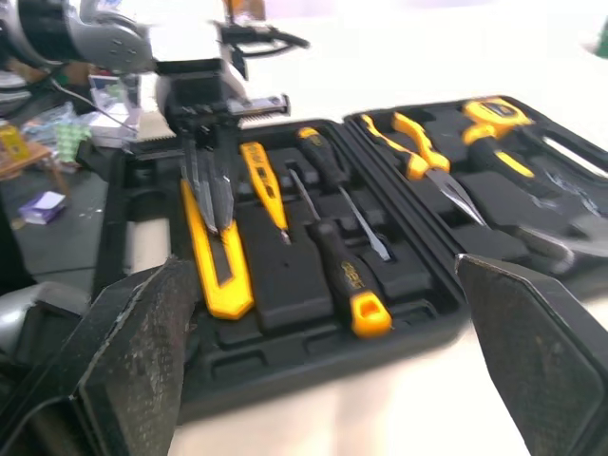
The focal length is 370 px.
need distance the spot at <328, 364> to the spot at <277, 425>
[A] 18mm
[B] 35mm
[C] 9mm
[B]
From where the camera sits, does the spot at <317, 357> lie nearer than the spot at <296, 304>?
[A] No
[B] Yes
[B]
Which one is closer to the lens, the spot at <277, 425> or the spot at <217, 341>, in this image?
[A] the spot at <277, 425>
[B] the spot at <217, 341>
[A]
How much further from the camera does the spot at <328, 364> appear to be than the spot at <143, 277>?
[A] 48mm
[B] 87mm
[B]
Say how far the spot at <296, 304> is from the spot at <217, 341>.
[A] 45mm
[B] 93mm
[A]
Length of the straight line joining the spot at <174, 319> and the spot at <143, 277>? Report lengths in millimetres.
11mm
